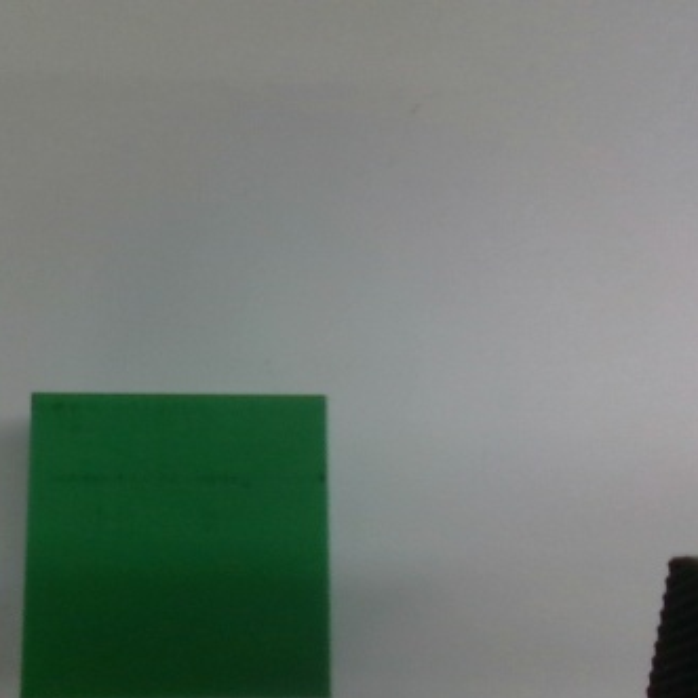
Is the gripper more to the left than the small matte green cube at pixel (176, 576) is?
a. Yes b. No
Answer:
b. No
How far must the end effector move forward until its tips are level with the small matte green cube at pixel (176, 576)?
a. 0.9 inches b. 2.0 inches
Answer:
a. 0.9 inches
